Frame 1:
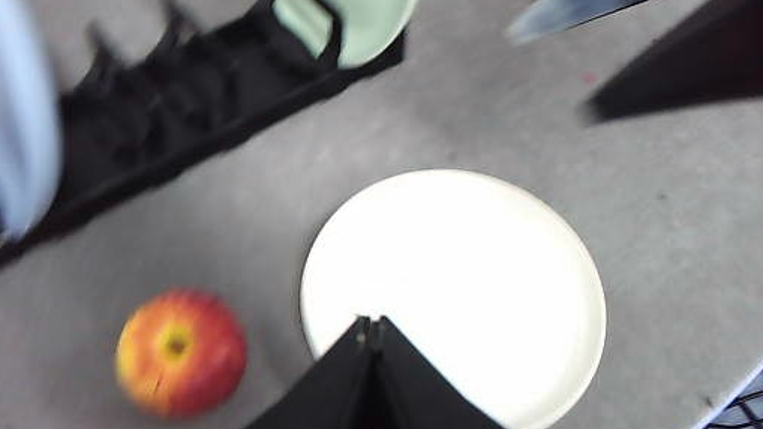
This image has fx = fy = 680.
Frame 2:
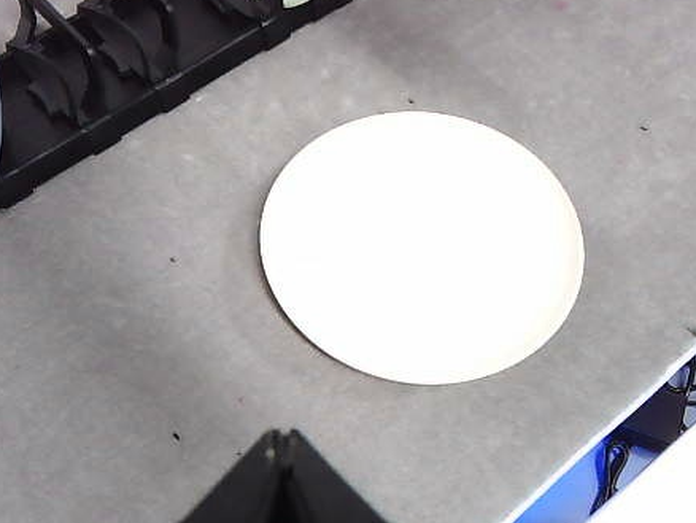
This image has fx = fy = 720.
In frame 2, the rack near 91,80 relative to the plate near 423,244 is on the left.
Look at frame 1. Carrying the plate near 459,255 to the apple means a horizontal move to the left in the frame.
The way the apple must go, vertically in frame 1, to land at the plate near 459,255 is up.
